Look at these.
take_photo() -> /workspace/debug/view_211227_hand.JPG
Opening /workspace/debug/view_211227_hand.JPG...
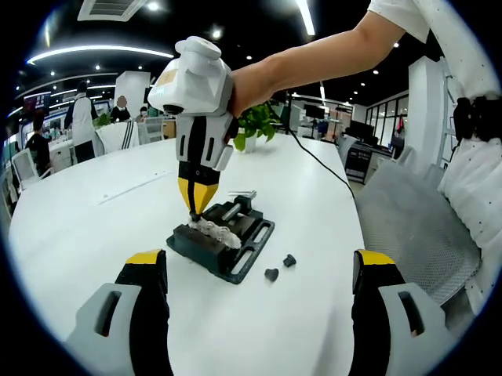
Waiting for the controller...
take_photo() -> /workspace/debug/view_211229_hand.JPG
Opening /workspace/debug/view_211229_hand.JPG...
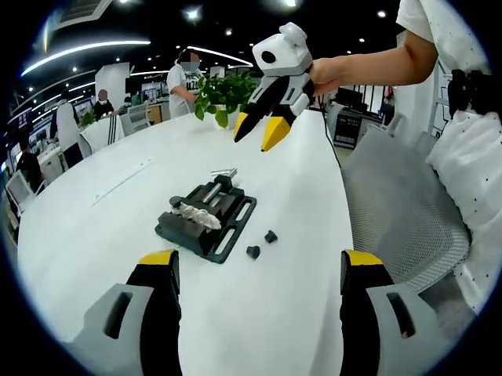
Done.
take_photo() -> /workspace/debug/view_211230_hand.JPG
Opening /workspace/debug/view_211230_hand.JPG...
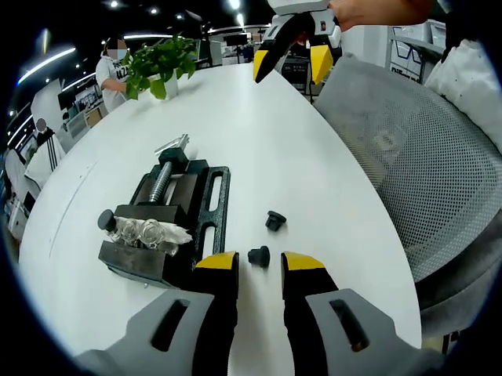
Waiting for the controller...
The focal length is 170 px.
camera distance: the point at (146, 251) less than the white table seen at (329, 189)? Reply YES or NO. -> YES
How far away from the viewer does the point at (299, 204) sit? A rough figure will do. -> about 17 cm
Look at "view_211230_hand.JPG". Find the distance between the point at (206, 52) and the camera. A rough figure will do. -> about 138 cm
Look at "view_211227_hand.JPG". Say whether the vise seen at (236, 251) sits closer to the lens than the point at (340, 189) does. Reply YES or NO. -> YES
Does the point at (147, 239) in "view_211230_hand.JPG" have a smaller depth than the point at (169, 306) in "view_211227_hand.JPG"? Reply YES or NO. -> YES
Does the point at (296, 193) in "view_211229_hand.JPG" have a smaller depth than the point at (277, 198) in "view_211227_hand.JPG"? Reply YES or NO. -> YES
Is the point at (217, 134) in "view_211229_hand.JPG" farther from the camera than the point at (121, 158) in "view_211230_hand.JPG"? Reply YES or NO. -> YES
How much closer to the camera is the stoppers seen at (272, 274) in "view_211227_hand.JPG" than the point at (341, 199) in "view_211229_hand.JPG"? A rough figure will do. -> 14 cm
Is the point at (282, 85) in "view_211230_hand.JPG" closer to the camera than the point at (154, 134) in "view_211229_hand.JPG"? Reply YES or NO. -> YES
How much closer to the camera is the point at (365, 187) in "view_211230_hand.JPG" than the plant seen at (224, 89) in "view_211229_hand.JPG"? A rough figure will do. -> 50 cm
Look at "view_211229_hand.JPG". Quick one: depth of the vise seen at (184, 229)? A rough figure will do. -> about 20 cm
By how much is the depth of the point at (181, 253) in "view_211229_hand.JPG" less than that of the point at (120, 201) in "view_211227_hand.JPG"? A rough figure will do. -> 10 cm
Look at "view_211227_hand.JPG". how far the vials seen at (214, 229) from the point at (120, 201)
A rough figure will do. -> about 30 cm
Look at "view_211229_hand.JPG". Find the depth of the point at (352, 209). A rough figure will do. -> about 32 cm
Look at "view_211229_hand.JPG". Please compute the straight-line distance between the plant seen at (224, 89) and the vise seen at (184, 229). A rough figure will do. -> about 69 cm
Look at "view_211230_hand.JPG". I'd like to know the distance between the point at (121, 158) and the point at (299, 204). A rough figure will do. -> about 36 cm
